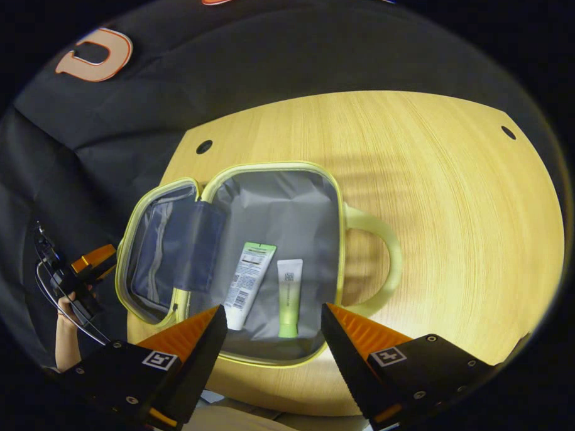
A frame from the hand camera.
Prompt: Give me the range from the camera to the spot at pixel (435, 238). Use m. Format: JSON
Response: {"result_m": 0.239}

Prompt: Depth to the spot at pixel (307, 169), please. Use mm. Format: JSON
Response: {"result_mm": 269}

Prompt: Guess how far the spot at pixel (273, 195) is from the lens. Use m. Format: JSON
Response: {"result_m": 0.331}

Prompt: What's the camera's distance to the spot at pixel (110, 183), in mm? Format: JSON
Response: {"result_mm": 572}

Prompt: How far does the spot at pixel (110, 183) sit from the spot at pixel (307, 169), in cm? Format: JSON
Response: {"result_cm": 79.2}

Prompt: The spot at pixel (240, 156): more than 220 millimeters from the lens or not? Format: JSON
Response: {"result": true}

